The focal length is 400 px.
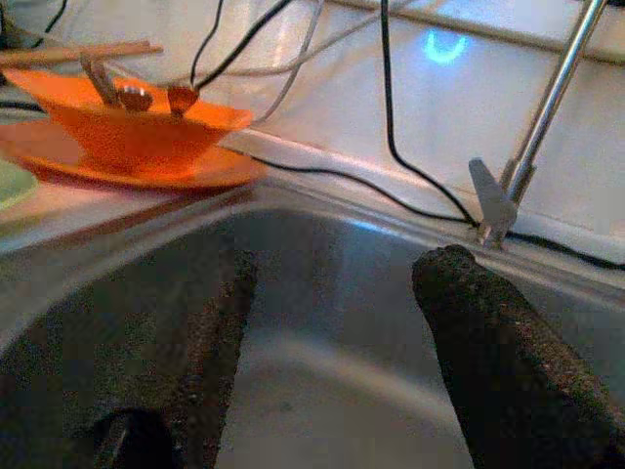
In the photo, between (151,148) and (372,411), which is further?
(372,411)

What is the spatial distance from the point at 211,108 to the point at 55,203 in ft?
0.665

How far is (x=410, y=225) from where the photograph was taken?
15.67 inches

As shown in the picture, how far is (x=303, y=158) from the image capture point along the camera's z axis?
1.574 feet

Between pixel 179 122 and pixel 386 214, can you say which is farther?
pixel 386 214

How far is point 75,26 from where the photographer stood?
0.528m

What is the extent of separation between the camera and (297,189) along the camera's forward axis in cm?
41.8

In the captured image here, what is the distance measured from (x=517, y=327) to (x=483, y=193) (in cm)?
32.0

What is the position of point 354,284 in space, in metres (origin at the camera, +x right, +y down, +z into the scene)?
(0.044, 0.055, 0.400)

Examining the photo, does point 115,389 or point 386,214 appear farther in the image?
point 386,214

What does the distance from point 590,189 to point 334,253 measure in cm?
28.4

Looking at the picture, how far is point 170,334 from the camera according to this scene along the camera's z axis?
0.064 meters

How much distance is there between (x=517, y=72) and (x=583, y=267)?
21.3cm

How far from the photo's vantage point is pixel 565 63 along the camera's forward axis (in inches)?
13.29

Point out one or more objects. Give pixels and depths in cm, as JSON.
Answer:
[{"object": "orange bowl", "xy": [136, 128], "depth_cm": 28.7}, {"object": "orange plate", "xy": [146, 168], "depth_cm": 33.3}]

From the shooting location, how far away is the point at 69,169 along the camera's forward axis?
27.5cm

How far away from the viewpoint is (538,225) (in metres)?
0.434

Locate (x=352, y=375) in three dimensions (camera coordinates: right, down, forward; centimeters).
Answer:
(4.2, 15.1, 40.9)
